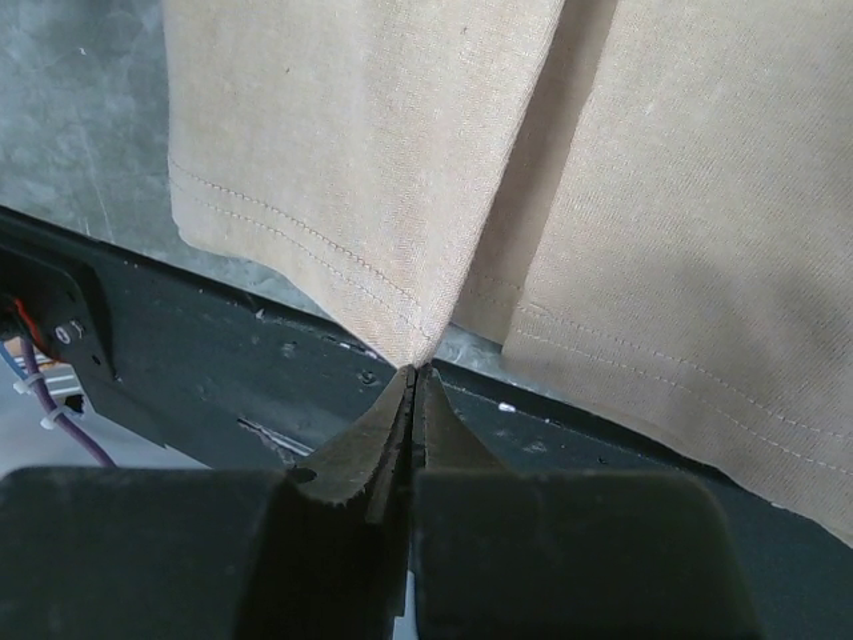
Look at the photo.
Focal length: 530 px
What is the current distance between the fingertips and the tan cloth at <659, 259>?
1. 0.071 meters 2. 0.019 meters 3. 0.010 meters 4. 0.037 meters
Answer: 1.
